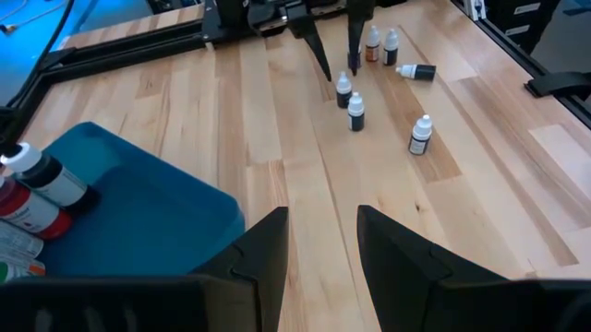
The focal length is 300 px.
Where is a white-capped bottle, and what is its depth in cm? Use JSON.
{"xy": [355, 110], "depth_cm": 33.2}
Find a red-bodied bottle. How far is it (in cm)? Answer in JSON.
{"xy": [28, 211], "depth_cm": 29.2}
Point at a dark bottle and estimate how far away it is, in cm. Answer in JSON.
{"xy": [38, 169], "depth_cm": 28.8}
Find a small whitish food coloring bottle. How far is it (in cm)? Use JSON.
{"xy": [421, 130], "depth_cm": 29.5}
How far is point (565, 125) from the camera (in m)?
0.313
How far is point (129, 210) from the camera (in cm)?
33.8
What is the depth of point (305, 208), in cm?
30.4
